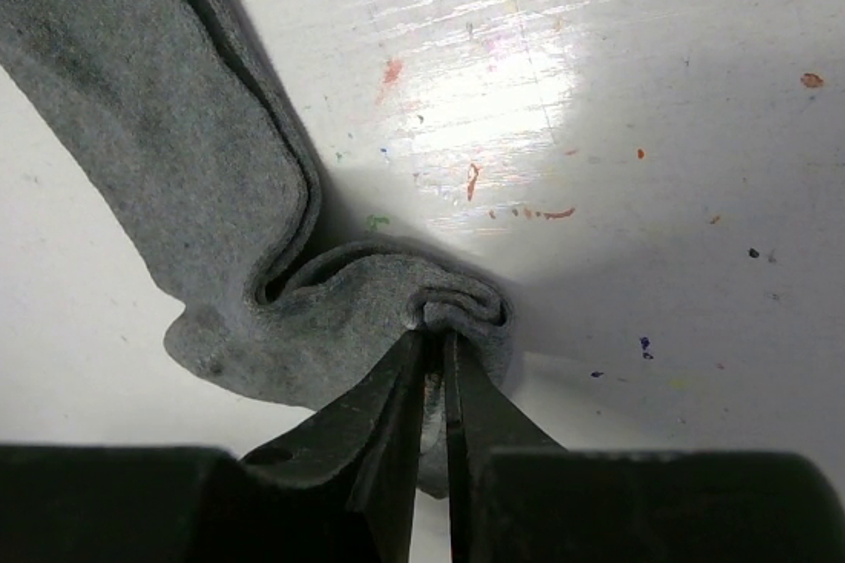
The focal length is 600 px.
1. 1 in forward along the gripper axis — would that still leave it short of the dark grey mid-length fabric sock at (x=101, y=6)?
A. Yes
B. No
A
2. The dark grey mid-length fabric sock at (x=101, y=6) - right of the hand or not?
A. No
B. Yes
A
